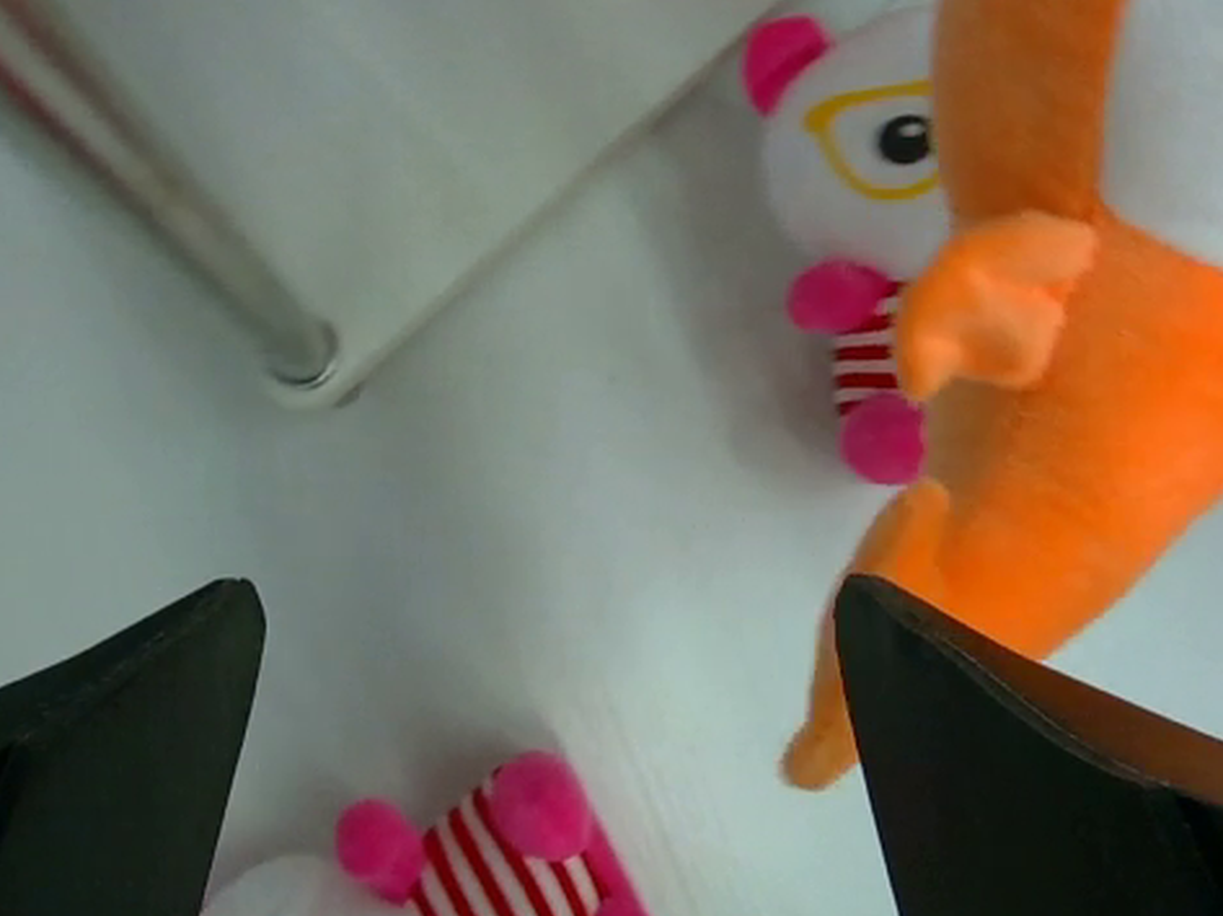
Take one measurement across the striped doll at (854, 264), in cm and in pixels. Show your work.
Physical size ≈ 17.3 cm
Edge pixels: (837, 40), (872, 481)
Apparent size = √((872 - 837)² + (481 - 40)²) = 442 px
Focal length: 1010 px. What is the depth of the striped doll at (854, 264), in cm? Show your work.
Distance = focal length · physical size / apparent size = 1010 · 17.3 / 442 = 39.5 cm
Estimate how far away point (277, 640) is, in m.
0.436
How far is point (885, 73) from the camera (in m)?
0.382
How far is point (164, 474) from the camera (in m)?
0.442
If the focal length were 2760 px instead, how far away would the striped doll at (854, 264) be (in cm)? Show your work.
Distance = focal length · physical size / apparent size = 2760 · 17.3 / 442 = 108.0 cm
